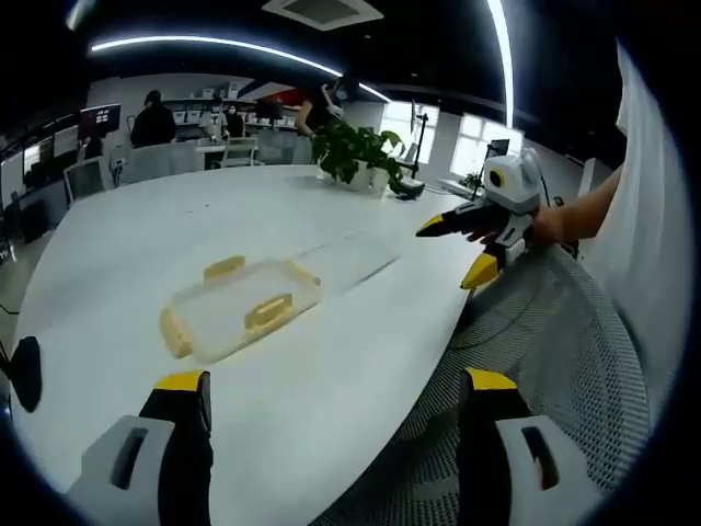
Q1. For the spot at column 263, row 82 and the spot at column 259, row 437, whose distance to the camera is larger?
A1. The spot at column 263, row 82 is further.

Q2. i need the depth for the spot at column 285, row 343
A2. About 21.7 centimetres.

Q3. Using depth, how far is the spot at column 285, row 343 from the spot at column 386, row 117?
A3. Around 659.4 centimetres.

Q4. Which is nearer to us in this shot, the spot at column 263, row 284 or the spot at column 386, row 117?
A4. Looks like the spot at column 263, row 284.

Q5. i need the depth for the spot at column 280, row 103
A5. Around 332.9 centimetres.

